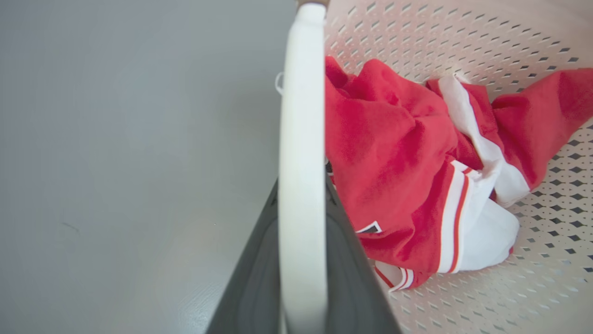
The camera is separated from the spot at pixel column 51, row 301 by 17.9 centimetres.
